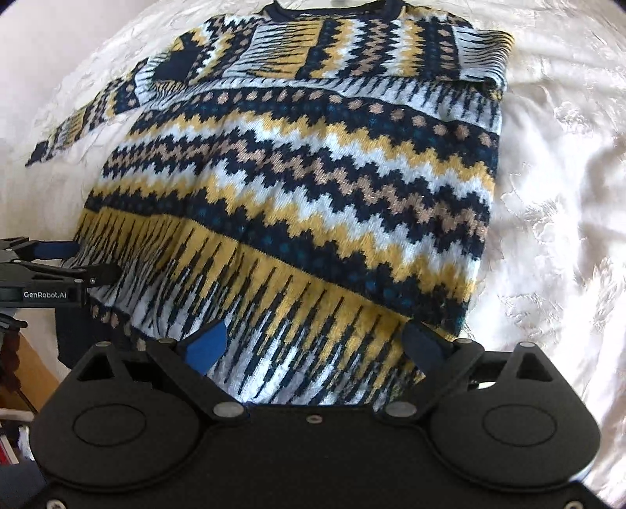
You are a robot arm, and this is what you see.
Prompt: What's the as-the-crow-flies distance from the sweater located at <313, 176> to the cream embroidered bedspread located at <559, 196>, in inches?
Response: 6.8 in

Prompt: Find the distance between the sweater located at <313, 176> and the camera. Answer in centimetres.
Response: 18.1 cm

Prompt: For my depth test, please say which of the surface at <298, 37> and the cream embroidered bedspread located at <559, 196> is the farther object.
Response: the surface at <298, 37>

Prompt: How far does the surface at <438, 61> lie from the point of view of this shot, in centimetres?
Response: 19.6 cm

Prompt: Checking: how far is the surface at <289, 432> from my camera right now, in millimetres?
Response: 51 mm

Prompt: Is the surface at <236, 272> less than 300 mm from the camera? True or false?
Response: true

